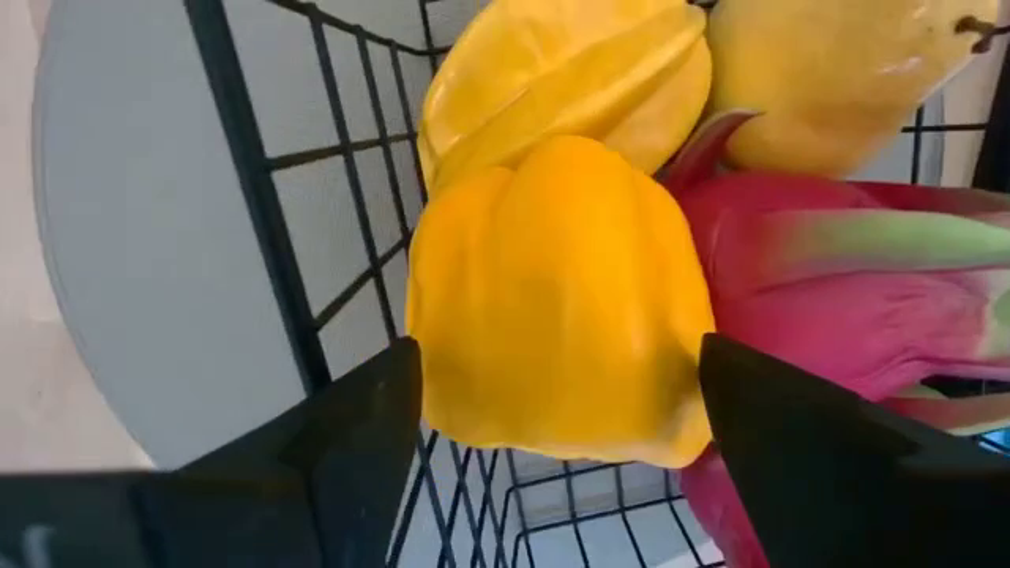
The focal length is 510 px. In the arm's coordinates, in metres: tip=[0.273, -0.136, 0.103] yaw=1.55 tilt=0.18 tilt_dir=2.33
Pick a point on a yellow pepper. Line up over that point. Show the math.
Yellow pepper: at (553, 300)
Going straight down, the gripper lands at: (551, 371)
Error right in the picture: about 0.000 m
Error up in the picture: about 0.016 m
Picture right, in the arm's axes = (cos(yaw), sin(yaw)) = (cos(1.55), sin(1.55)) = (0.021, 1.000)
Picture up, in the arm's axes = (-sin(yaw), cos(yaw)) = (-1.000, 0.021)
Move = error right * picture right + error up * picture up = 0.000 * (0.021, 1.000) + 0.016 * (-1.000, 0.021) = (-0.016, 0.000) m
New position = tip + move = (0.273, -0.136) + (-0.016, 0.000) = (0.257, -0.136) m
Distance to move = sqrt((-0.016)^2 + 0.000^2) = 0.016 m
Lined up to begin with (within 0.02 m)? 0.016 < 0.02, so yes
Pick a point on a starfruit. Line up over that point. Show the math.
Starfruit: at (553, 71)
Going straight down, the gripper lands at: (551, 371)
Error right in the picture: about 0.013 m
Error up in the picture: about 0.070 m
Picture right, in the arm's axes = (cos(yaw), sin(yaw)) = (cos(1.55), sin(1.55)) = (0.021, 1.000)
Picture up, in the arm's axes = (-sin(yaw), cos(yaw)) = (-1.000, 0.021)
Move = error right * picture right + error up * picture up = 0.013 * (0.021, 1.000) + 0.070 * (-1.000, 0.021) = (-0.070, 0.014) m
New position = tip + move = (0.273, -0.136) + (-0.070, 0.014) = (0.203, -0.122) m
Distance to move = sqrt((-0.070)^2 + 0.014^2) = 0.071 m
Lined up to begin with (within 0.02 m)? 0.071 >= 0.02, so no
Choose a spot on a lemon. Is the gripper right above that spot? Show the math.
Lemon: at (837, 71)
Going straight down, the gripper lands at: (551, 371)
Error right in the picture: about 0.093 m
Error up in the picture: about 0.069 m
Picture right, in the arm's axes = (cos(yaw), sin(yaw)) = (cos(1.55), sin(1.55)) = (0.021, 1.000)
Picture up, in the arm's axes = (-sin(yaw), cos(yaw)) = (-1.000, 0.021)
Move = error right * picture right + error up * picture up = 0.093 * (0.021, 1.000) + 0.069 * (-1.000, 0.021) = (-0.067, 0.094) m
New position = tip + move = (0.273, -0.136) + (-0.067, 0.094) = (0.206, -0.042) m
Distance to move = sqrt((-0.067)^2 + 0.094^2) = 0.115 m
Lined up (within 0.02 m)? 0.115 >= 0.02, so no
